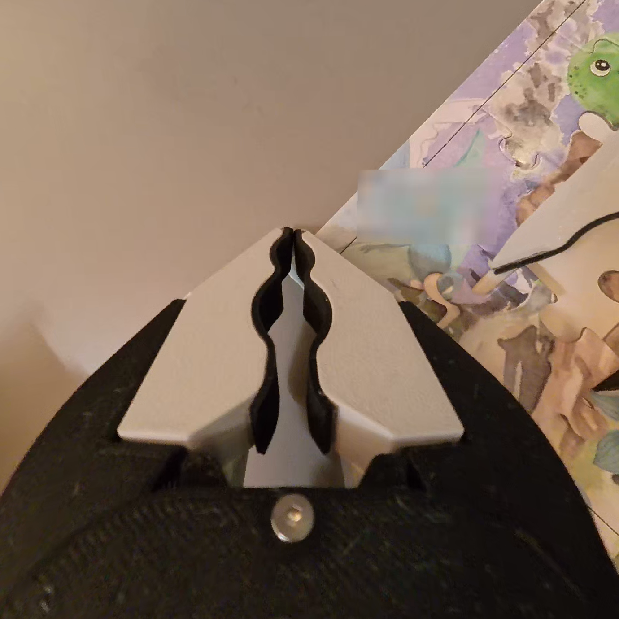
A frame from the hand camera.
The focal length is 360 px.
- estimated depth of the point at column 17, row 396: 6 inches
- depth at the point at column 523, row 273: 6 inches
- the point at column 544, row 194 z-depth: 6 inches
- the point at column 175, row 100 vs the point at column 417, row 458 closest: The point at column 417, row 458
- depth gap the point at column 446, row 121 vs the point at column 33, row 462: 3 inches
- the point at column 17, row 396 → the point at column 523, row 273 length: 9 inches
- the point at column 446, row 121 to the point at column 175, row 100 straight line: 5 inches
